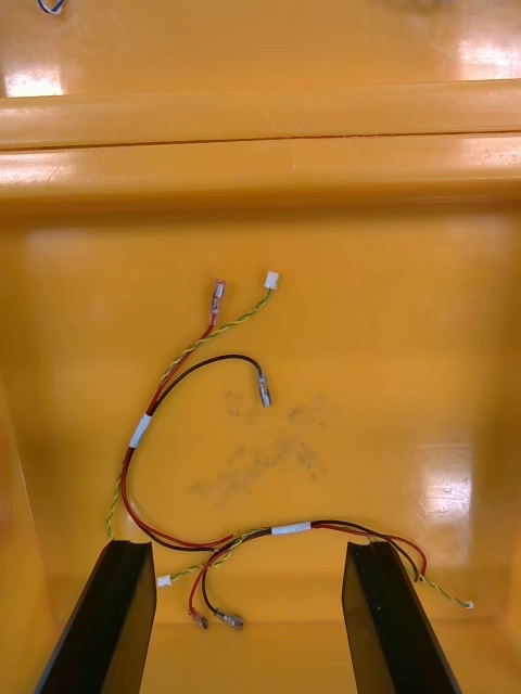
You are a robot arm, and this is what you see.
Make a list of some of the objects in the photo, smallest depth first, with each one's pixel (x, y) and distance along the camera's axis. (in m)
- yellow plastic bin: [366, 156]; 0.141 m
- red black wire harness: [219, 549]; 0.264 m

